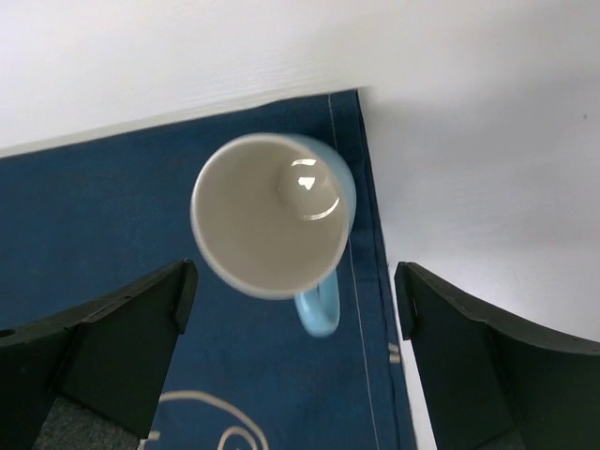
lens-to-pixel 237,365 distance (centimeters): 32.8
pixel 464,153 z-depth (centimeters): 25.0
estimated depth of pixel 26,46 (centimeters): 30.2
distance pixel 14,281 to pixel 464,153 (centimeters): 42.9
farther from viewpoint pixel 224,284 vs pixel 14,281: pixel 14,281
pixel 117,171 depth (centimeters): 30.7
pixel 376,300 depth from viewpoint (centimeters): 28.5
